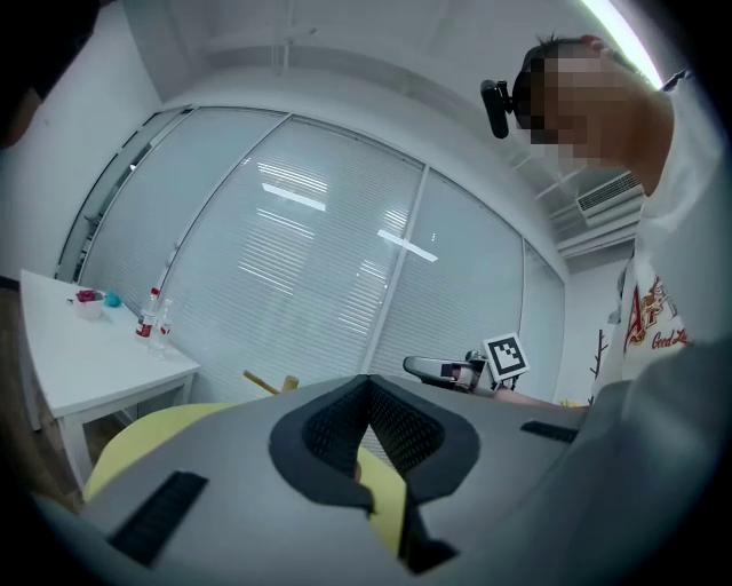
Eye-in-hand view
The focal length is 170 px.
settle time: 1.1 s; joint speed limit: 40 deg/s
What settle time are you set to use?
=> Your settle time is 1.1 s.
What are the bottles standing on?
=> A white table
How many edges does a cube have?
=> A cube has 12 edges.
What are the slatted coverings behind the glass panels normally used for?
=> They are used to control light and give privacy.
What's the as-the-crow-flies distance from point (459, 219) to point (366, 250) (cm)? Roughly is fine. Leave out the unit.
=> 72
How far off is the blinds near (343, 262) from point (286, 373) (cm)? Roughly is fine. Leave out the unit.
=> 57
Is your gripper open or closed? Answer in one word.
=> Closed
